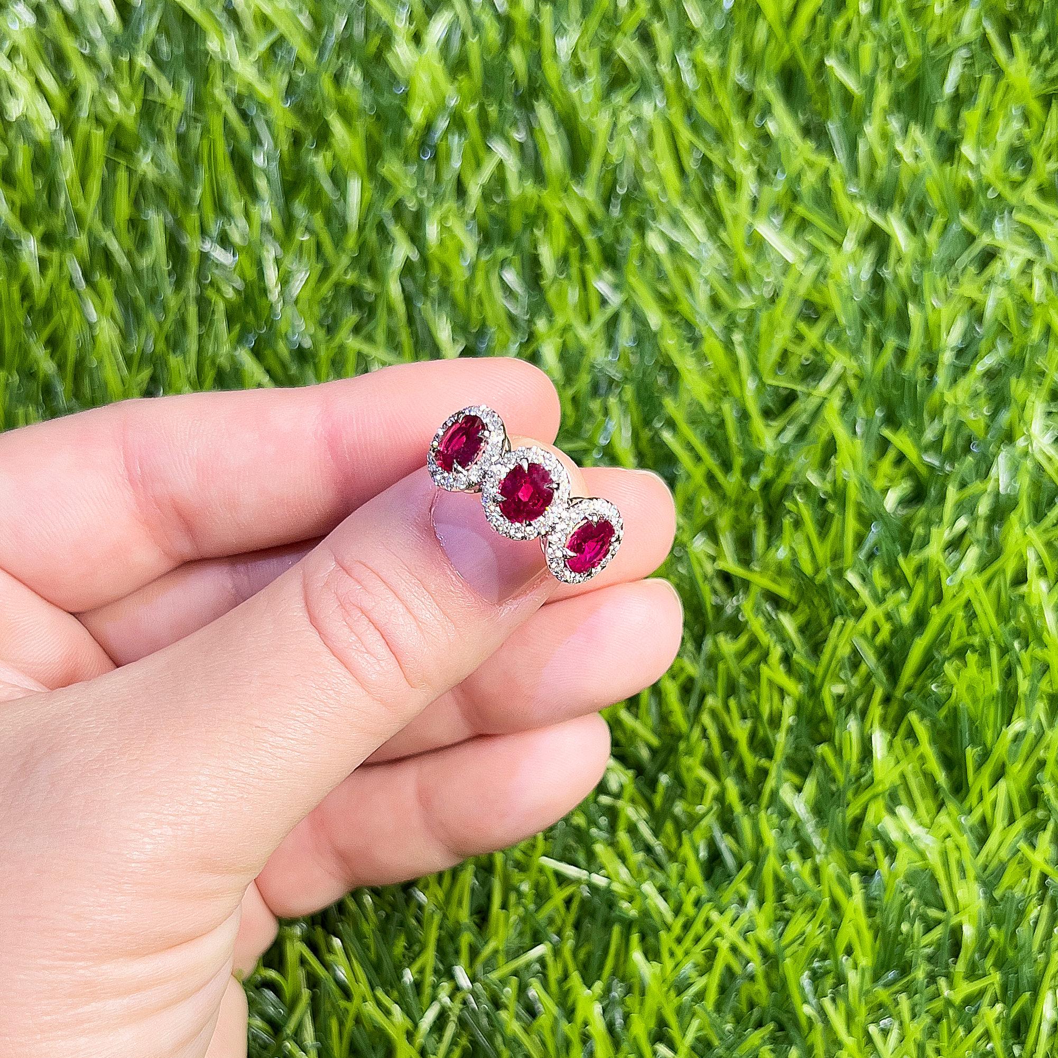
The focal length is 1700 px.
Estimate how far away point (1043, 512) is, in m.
0.224
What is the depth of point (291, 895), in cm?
21.2
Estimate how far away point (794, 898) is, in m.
0.204
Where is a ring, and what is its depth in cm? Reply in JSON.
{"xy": [523, 493], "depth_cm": 16.3}
